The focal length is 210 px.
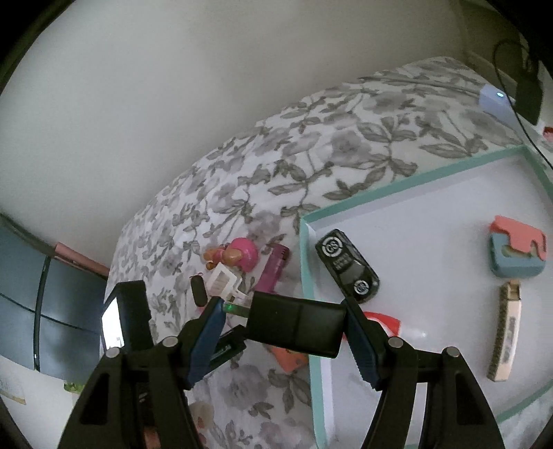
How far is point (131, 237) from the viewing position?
605mm

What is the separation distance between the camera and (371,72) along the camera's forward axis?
11.54 inches

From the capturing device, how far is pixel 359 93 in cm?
28.0

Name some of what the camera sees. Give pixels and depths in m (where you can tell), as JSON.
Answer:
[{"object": "black rectangular box", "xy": [297, 325], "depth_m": 0.094}, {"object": "black toy car", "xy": [347, 266], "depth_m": 0.167}, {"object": "teal-edged white tray", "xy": [306, 263], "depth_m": 0.192}, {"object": "beige bar", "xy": [505, 332]}]

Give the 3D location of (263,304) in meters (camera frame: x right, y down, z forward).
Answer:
(-0.008, 0.029, 0.099)

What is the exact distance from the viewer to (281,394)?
0.575 ft

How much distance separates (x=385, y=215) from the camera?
0.189 meters

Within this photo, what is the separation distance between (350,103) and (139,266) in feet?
1.957

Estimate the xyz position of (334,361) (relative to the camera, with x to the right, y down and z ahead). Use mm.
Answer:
(48, 105, 164)

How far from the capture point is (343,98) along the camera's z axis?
29.4cm

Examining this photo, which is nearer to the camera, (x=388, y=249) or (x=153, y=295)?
(x=388, y=249)

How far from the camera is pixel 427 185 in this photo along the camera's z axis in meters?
0.165

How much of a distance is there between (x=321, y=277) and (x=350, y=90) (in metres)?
0.331

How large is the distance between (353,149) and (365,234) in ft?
0.396

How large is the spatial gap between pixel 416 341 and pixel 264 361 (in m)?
0.151

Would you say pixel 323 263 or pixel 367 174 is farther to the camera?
pixel 367 174

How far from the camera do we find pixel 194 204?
0.406m

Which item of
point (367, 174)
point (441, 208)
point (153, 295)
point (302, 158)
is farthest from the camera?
point (153, 295)
